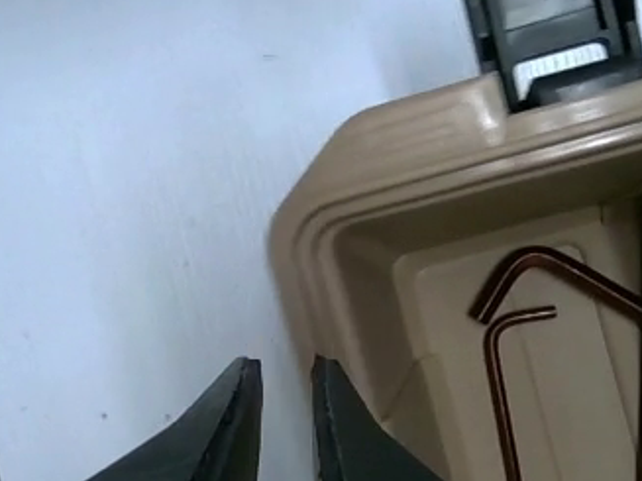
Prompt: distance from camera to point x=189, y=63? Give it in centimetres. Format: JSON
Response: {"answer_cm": 39.6}

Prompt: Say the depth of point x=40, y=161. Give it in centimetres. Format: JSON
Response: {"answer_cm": 40.6}

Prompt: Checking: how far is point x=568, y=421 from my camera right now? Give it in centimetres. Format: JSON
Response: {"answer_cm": 35.3}

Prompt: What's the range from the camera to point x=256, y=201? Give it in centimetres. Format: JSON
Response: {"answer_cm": 38.6}

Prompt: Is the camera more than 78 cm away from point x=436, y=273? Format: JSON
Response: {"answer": false}

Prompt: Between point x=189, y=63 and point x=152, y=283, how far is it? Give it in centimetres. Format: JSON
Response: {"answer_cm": 11.3}

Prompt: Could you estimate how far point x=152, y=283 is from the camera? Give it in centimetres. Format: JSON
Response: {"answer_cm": 39.2}

